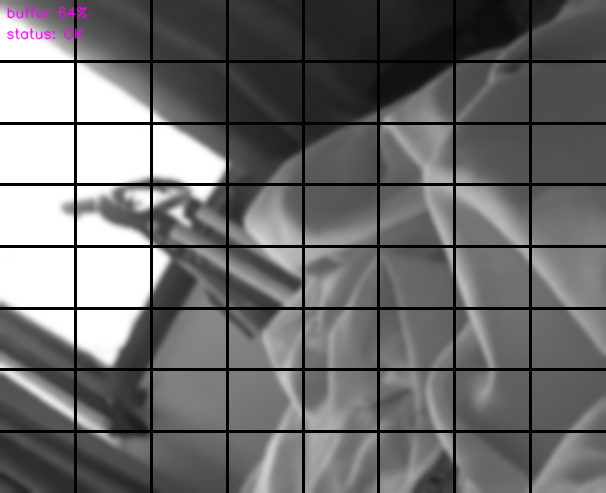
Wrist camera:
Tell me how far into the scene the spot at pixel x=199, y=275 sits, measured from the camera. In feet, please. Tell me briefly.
4.3 ft.
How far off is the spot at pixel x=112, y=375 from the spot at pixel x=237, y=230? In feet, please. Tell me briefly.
Close to 2.4 ft.
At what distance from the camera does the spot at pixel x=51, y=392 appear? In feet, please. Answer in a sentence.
The depth is 5.9 ft.
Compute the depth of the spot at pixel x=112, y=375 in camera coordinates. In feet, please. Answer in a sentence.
The depth is 6.0 ft.
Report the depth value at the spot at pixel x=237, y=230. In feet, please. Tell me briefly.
Roughly 4.5 ft from the viewpoint.
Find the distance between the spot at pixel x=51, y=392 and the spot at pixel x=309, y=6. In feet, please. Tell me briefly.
4.1 ft
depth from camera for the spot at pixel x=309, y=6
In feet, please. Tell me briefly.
About 5.6 ft from the camera.
